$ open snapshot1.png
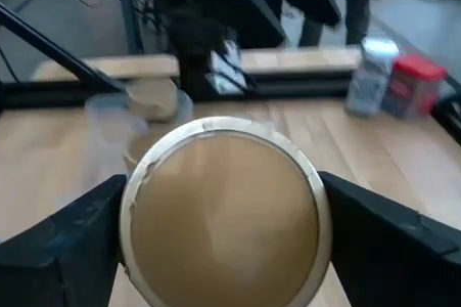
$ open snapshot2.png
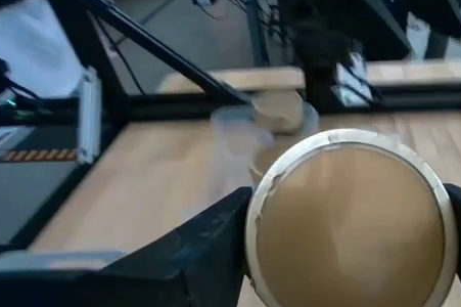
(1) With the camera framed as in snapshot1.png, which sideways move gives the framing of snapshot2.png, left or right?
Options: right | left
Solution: left
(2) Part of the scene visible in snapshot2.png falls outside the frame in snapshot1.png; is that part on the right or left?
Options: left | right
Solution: left
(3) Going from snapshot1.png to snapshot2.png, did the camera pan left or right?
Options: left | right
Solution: left
